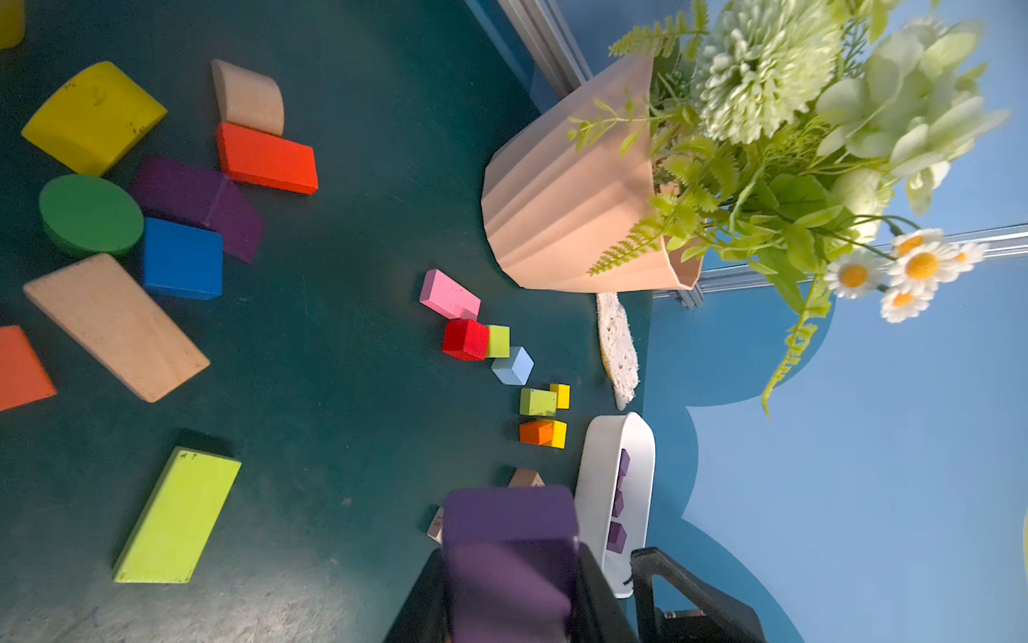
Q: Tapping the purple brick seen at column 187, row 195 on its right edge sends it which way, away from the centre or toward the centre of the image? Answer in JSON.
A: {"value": "away from the centre"}
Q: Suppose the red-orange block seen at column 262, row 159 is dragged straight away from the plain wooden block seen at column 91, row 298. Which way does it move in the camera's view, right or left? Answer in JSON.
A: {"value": "right"}
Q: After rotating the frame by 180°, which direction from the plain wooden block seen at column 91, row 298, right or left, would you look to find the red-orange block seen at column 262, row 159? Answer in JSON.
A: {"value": "left"}
